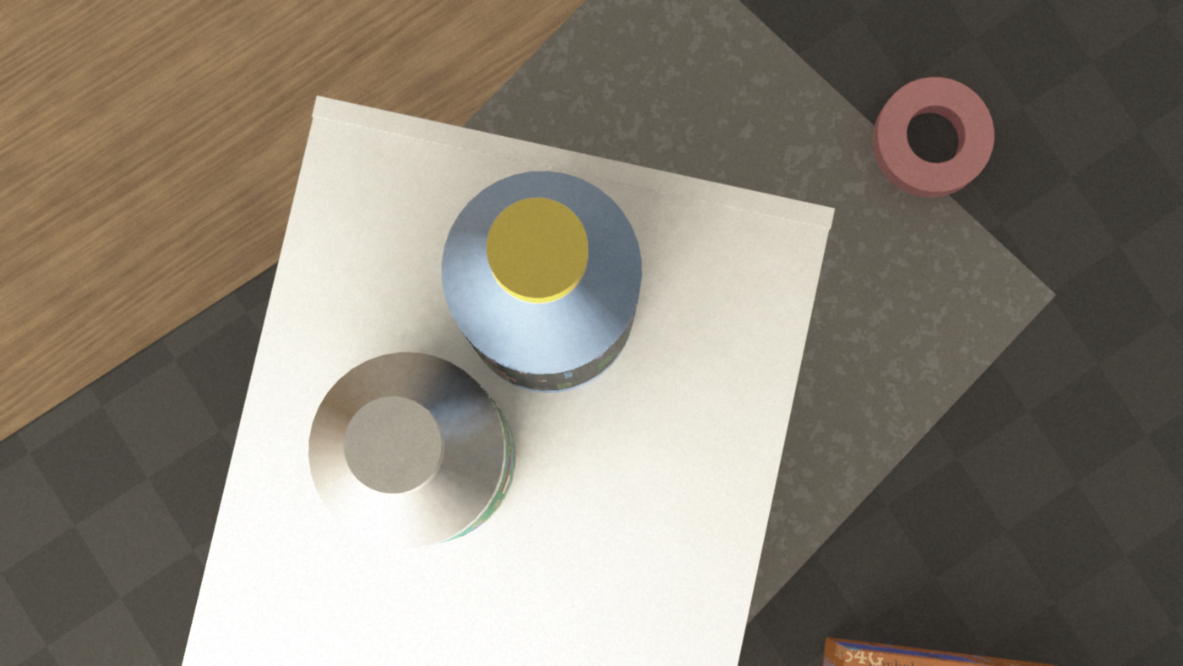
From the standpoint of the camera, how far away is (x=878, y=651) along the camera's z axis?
92.4cm

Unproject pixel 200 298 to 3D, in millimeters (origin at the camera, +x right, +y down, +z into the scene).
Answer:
(-377, -33, 1791)

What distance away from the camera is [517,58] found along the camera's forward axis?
1.814 metres

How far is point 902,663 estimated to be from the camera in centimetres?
91.9

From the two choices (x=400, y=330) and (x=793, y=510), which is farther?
(x=793, y=510)

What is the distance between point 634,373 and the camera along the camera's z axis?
2.325 feet

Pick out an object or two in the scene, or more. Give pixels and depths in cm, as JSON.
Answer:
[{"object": "bottle", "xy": [411, 451], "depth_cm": 56.8}]

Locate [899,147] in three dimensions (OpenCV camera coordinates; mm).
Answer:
(167, -100, 1004)

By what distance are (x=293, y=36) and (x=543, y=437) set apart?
3.901 feet

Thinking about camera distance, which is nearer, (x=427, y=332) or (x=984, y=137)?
(x=427, y=332)

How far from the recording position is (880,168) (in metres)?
1.021

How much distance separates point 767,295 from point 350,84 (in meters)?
1.163

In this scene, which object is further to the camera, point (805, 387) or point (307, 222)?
point (805, 387)

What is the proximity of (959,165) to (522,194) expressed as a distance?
47.8 centimetres

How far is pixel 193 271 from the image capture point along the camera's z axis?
5.884 feet

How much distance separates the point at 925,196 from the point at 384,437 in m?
0.523

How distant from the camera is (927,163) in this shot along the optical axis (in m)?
1.003

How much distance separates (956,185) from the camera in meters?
1.002
